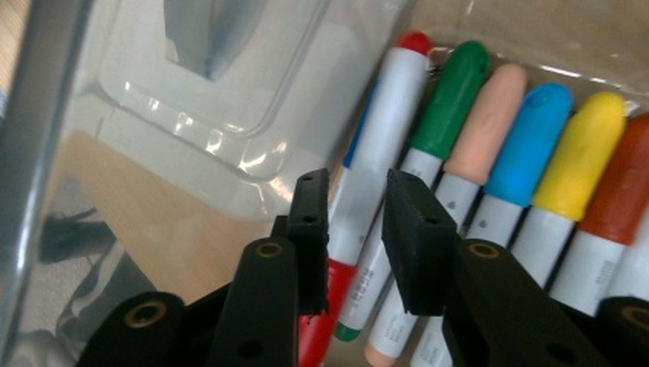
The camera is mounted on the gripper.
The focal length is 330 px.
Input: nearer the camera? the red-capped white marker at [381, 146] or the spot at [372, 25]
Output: the red-capped white marker at [381, 146]
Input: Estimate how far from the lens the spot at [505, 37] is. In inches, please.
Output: 5.6 in
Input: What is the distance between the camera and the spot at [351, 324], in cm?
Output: 14.3 cm
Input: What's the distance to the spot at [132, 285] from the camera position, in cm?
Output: 19.8 cm
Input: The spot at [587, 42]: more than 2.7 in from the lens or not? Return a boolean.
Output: true
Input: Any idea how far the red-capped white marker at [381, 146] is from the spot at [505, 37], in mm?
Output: 76 mm
